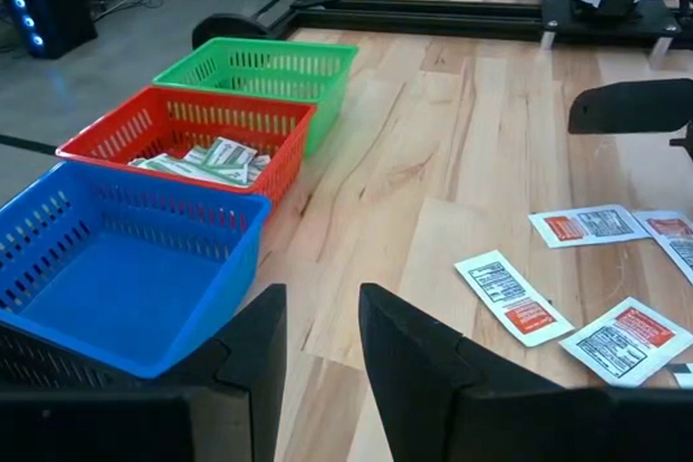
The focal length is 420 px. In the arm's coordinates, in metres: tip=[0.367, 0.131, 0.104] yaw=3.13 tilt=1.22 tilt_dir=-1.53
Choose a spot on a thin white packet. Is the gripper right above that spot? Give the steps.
Thin white packet: at (522, 308)
Where the gripper would land: below the image
Offset right in the image ≈ 0.106 m
Offset up in the image ≈ 0.079 m
Image right, in the arm's axes = (cos(yaw), sin(yaw)) = (cos(3.13), sin(3.13)) = (-1.000, 0.012)
Image up, in the arm's axes = (-sin(yaw), cos(yaw)) = (-0.012, -1.000)
Move = offset right × image right + offset up × image up = 0.106 × (-1.000, 0.012) + 0.079 × (-0.012, -1.000) = (-0.107, -0.078) m
Goal = tip + move = (0.367, 0.131) + (-0.107, -0.078) = (0.260, 0.053) m
Length of the move = √((-0.107)² + (-0.078)²) = 0.132 m
Lined up (within 0.02 m)? 0.132 ≥ 0.02, so no
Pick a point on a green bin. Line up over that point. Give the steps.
Green bin: at (297, 72)
Where the gripper would land: below the image
Offset right in the image ≈ -0.010 m
Offset up in the image ≈ 0.339 m
Image right, in the arm's axes = (cos(yaw), sin(yaw)) = (cos(3.13), sin(3.13)) = (-1.000, 0.012)
Image up, in the arm's axes = (-sin(yaw), cos(yaw)) = (-0.012, -1.000)
Move = offset right × image right + offset up × image up = -0.010 × (-1.000, 0.012) + 0.339 × (-0.012, -1.000) = (0.006, -0.339) m
Goal = tip + move = (0.367, 0.131) + (0.006, -0.339) = (0.373, -0.208) m
Length of the move = √(0.006² + (-0.339)²) = 0.339 m
Already lined up (within 0.02 m)? 0.339 ≥ 0.02, so no
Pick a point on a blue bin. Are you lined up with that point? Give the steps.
Blue bin: at (109, 261)
Where the gripper would land: below the image
Offset right in the image ≈ -0.143 m
Offset up in the image ≈ 0.128 m
Image right, in the arm's axes = (cos(yaw), sin(yaw)) = (cos(3.13), sin(3.13)) = (-1.000, 0.012)
Image up, in the arm's axes = (-sin(yaw), cos(yaw)) = (-0.012, -1.000)
Move = offset right × image right + offset up × image up = -0.143 × (-1.000, 0.012) + 0.128 × (-0.012, -1.000) = (0.141, -0.130) m
Goal = tip + move = (0.367, 0.131) + (0.141, -0.130) = (0.508, 0.001) m
Length of the move = √(0.141² + (-0.130)²) = 0.192 m
Lined up (within 0.02 m)? 0.192 ≥ 0.02, so no
